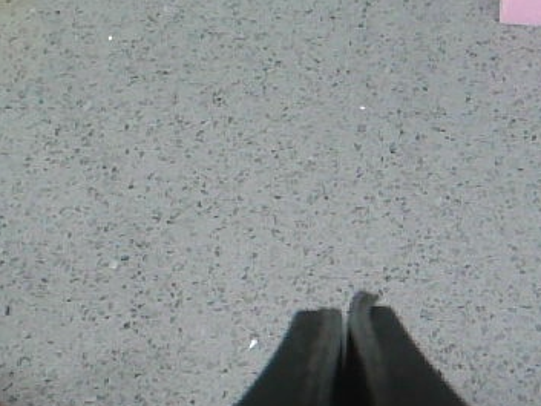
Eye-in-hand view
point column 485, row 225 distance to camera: 30 centimeters
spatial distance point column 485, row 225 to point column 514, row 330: 5 centimeters
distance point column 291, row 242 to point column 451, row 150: 8 centimeters
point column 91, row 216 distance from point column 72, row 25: 12 centimeters
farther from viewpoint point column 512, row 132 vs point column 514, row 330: Point column 512, row 132
